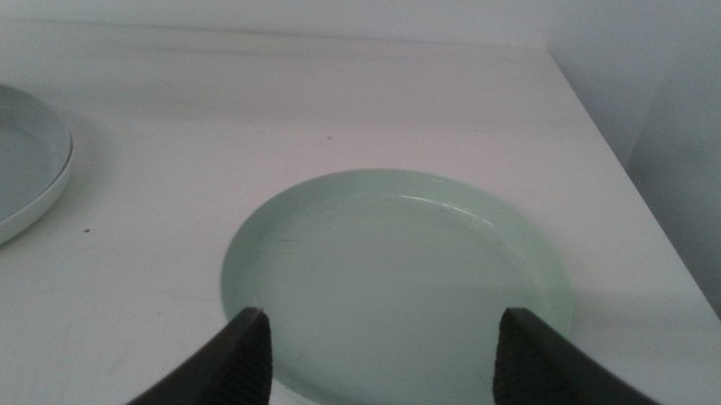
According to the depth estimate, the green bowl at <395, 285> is 30.7 cm from the camera.
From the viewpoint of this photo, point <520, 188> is 39.0 cm away.
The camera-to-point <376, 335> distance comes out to 27.9 cm.
